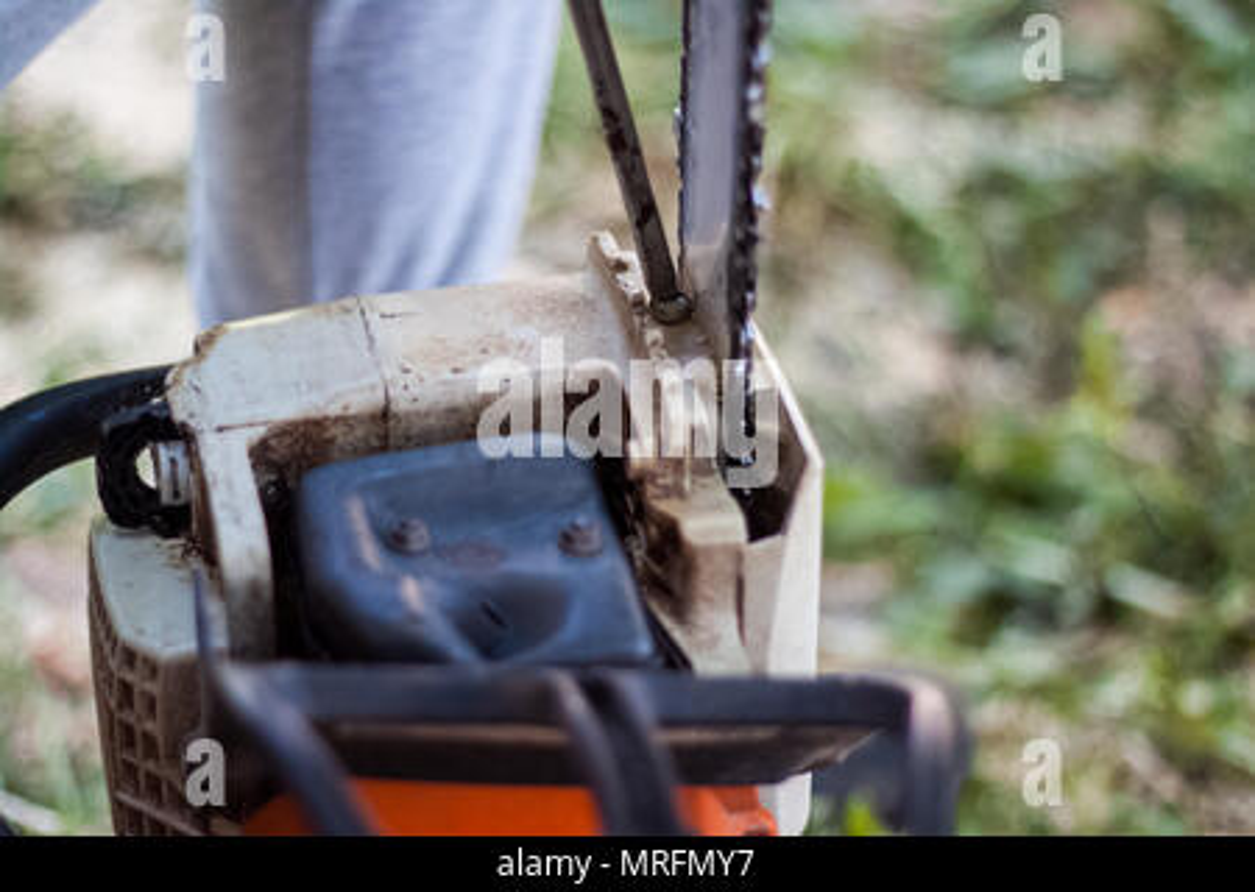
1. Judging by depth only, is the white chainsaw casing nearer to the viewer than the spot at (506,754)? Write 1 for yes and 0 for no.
0
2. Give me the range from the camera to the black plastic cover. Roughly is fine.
64 cm
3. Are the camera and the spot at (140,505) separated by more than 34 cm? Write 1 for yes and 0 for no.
1
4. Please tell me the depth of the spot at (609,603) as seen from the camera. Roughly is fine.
63 cm
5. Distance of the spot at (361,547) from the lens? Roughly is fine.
64 cm
